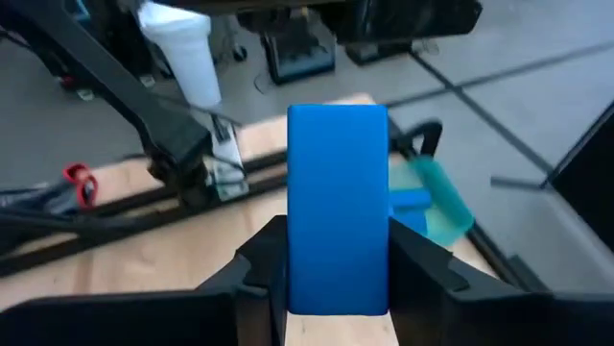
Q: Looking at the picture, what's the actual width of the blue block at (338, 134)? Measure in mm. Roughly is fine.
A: The blue block at (338, 134) is roughly 29 mm across.
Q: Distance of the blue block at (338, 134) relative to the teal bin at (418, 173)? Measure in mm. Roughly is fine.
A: The straight-line distance between the teal bin at (418, 173) and the blue block at (338, 134) is 448 mm.
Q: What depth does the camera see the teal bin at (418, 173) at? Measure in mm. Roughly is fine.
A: Along the camera's viewing axis, the teal bin at (418, 173) is 505 mm out.
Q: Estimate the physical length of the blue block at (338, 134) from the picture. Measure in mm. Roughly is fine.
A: Taking its longest dimension, the blue block at (338, 134) measures about 60 mm.
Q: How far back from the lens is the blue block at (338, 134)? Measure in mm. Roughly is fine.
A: The distance between the camera and the blue block at (338, 134) comes out to 91 mm.
